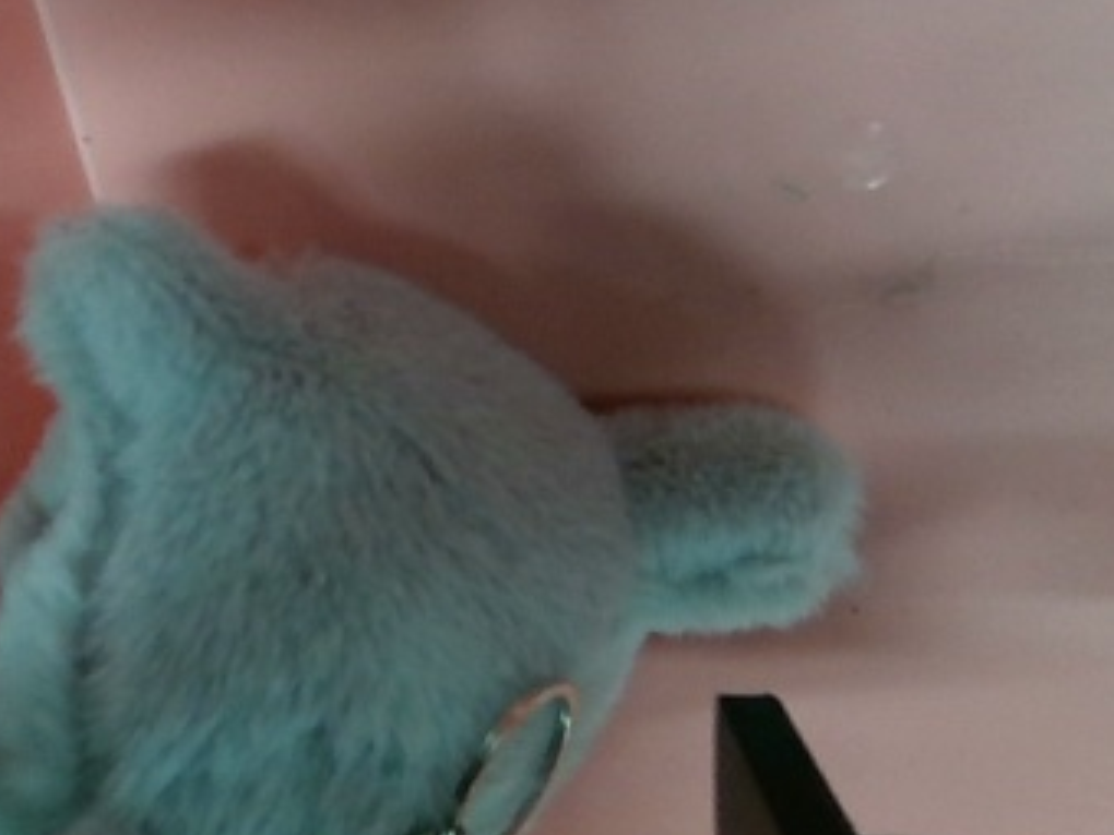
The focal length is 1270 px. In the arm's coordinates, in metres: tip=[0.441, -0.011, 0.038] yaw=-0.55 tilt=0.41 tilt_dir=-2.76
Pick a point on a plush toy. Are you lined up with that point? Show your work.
Plush toy: at (332, 574)
Spot straight below the gripper: (347, 721)
Error right in the picture ≈ 0.005 m
Error up in the picture ≈ 0.038 m
Picture right, in the arm's axes = (cos(yaw), sin(yaw)) = (cos(-0.55), sin(-0.55)) = (0.853, -0.523)
Picture up, in the arm's axes = (-sin(yaw), cos(yaw)) = (0.523, 0.853)
Move = error right * picture right + error up * picture up = 0.005 * (0.853, -0.523) + 0.038 * (0.523, 0.853) = (0.024, 0.030) m
Goal = tip + move = (0.441, -0.011) + (0.024, 0.030) = (0.465, 0.019) m
Distance to move = sqrt(0.024^2 + 0.030^2) = 0.038 m
Lined up (within 0.02 m)? 0.038 >= 0.02, so no
